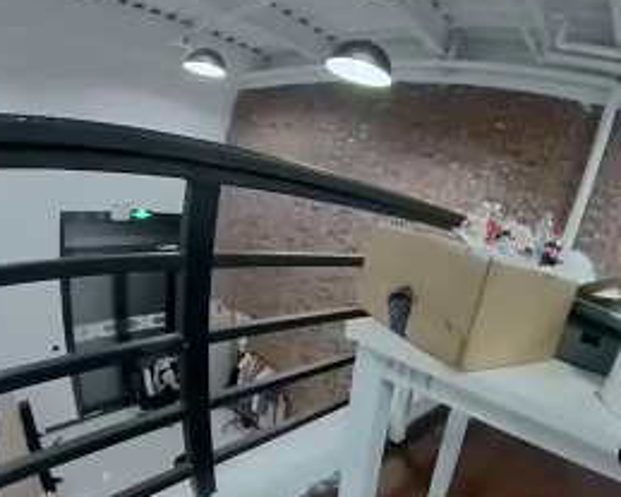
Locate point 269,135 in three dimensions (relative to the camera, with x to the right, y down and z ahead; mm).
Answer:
(-624, -1618, 5697)

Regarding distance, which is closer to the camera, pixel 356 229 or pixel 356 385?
pixel 356 385

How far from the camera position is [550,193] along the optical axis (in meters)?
2.820

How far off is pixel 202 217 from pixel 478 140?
3.287 meters

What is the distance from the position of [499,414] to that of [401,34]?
4692 millimetres

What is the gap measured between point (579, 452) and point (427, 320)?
9.92 inches

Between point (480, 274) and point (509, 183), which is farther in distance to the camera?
point (509, 183)

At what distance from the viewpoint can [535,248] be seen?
3.564 feet

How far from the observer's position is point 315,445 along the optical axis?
1.150 meters

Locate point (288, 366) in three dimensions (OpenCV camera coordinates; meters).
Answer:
(-0.370, 1.643, 5.242)

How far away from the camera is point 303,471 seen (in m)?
1.085

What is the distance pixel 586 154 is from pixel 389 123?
7.103 feet

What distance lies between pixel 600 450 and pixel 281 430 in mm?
994

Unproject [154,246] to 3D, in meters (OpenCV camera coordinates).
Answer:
(-2.460, -0.110, 6.184)

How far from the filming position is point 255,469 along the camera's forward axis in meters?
1.015

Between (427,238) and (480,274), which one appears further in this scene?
(427,238)

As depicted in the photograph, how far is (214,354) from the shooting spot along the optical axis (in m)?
6.279

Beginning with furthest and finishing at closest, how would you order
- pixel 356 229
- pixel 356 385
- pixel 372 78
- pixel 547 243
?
1. pixel 356 229
2. pixel 372 78
3. pixel 547 243
4. pixel 356 385

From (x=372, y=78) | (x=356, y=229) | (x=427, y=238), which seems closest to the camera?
(x=427, y=238)

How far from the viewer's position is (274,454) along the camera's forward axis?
1072 millimetres

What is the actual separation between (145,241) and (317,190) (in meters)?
5.721

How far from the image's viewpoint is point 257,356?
576.0 centimetres

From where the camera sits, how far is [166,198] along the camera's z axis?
20.303ft
